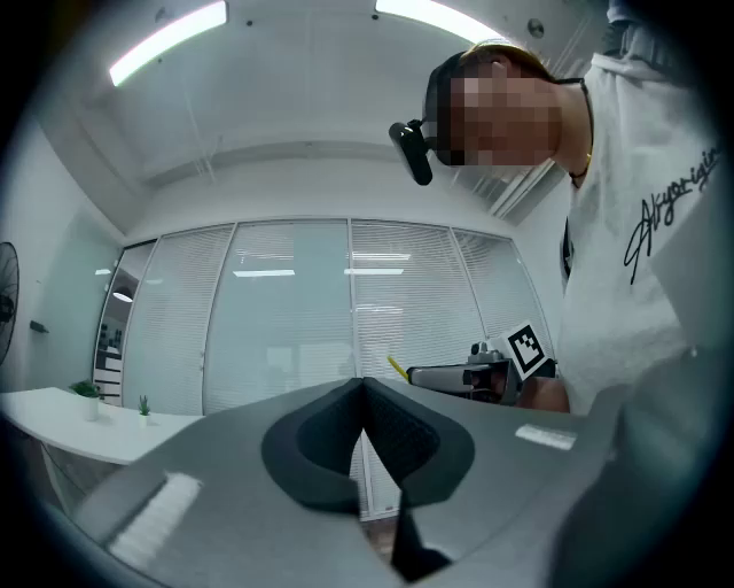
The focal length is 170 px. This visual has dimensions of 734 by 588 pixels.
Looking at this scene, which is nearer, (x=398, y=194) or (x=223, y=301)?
(x=223, y=301)

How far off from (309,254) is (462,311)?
4.485ft

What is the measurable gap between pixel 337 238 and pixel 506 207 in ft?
7.482

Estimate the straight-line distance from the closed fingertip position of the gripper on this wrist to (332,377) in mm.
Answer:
1048

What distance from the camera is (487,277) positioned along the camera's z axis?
1.574 meters

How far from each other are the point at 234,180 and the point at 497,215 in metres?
3.531

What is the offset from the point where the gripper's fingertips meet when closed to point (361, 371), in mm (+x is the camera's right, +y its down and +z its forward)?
(-43, 451, 947)

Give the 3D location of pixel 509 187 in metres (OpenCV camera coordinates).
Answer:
(1.747, -1.297, 1.562)

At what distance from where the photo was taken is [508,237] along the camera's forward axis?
6.307 ft

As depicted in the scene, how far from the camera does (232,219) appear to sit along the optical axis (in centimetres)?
133.5

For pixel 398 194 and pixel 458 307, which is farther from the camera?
pixel 398 194

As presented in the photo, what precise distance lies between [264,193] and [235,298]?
1.170 meters

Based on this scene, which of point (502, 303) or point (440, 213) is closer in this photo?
point (502, 303)

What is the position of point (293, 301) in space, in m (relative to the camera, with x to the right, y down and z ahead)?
(-0.527, 0.057, 1.171)

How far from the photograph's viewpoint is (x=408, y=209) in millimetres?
1727

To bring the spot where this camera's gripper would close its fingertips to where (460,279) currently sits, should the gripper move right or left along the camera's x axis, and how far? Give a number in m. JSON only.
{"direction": "right", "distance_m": 0.860}

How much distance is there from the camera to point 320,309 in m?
1.180

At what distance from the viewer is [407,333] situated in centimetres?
120.9

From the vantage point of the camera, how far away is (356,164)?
6.348 ft

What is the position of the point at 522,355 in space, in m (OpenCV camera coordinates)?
(0.210, 0.084, 0.180)

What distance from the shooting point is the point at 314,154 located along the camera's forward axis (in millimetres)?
1852

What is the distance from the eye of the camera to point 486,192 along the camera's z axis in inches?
85.64

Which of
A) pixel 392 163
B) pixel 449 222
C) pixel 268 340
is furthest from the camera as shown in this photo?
pixel 392 163

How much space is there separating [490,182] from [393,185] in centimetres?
157.8

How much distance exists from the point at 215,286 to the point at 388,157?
2518mm

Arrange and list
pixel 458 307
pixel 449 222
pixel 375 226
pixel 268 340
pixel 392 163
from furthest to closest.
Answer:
pixel 392 163
pixel 449 222
pixel 375 226
pixel 458 307
pixel 268 340

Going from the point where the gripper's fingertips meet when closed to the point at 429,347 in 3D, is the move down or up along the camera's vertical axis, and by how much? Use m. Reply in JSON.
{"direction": "down", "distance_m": 0.342}
